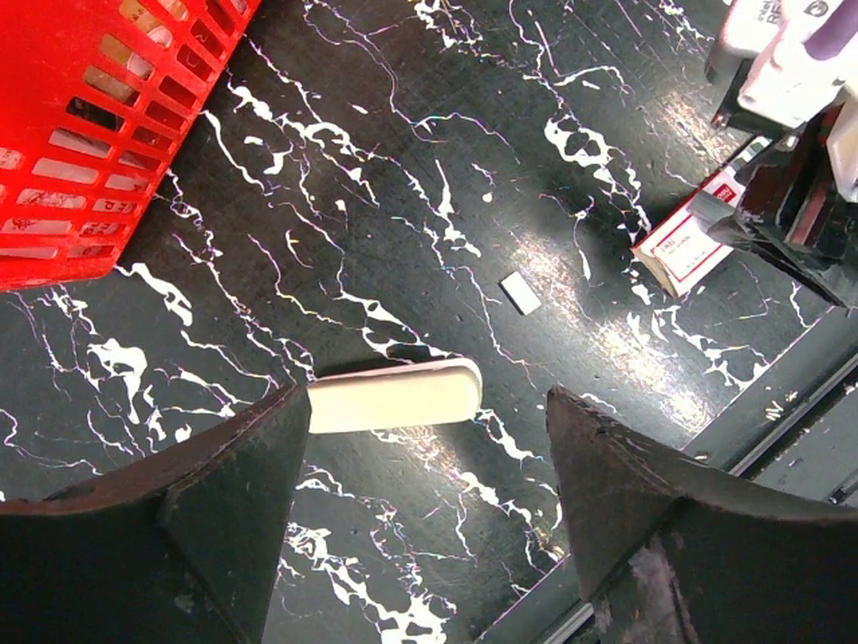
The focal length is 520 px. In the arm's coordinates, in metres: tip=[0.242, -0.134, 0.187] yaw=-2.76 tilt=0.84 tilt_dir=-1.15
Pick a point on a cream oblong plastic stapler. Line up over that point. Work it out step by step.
Cream oblong plastic stapler: pixel (439, 392)
Where the gripper would land: (439, 350)
Offset right in the picture ≈ 0.001 m
Offset up in the picture ≈ -0.018 m
Picture right, in the arm's axes = (cos(yaw), sin(yaw)) = (cos(-2.76), sin(-2.76)) = (-0.928, -0.372)
Picture up, in the arm's axes = (-sin(yaw), cos(yaw)) = (0.372, -0.928)
Move = offset right × picture right + offset up × picture up = 0.001 × (-0.928, -0.372) + (-0.018) × (0.372, -0.928) = (-0.008, 0.016) m
New position = tip + move = (0.242, -0.134) + (-0.008, 0.016) = (0.234, -0.118) m
Distance to move = √((-0.008)² + 0.016²) = 0.018 m
Lined up before moving (within 0.02 m)? 0.018 < 0.02, so yes
